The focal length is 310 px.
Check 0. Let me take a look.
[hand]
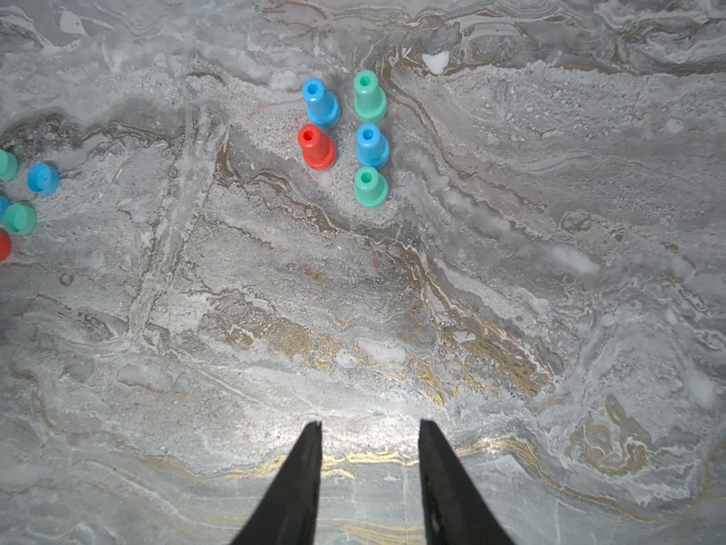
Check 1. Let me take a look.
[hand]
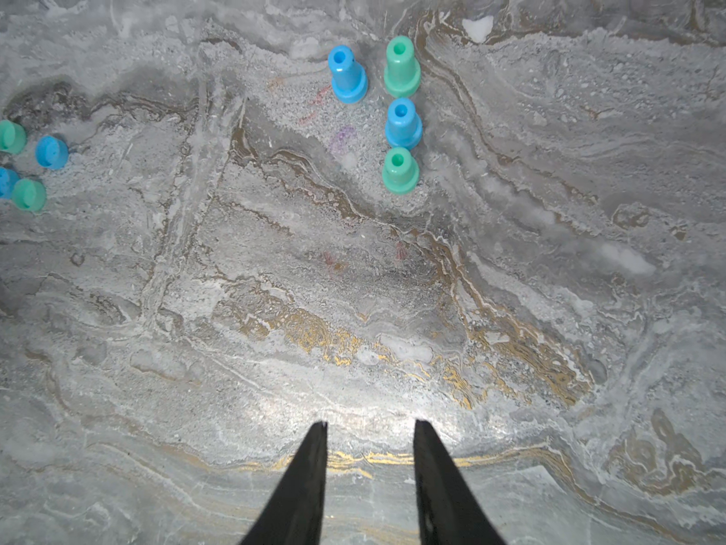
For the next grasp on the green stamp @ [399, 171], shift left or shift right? right
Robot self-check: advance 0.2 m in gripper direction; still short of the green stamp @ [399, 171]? no
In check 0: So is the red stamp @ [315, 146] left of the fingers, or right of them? left
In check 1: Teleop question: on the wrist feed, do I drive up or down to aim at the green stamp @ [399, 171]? up
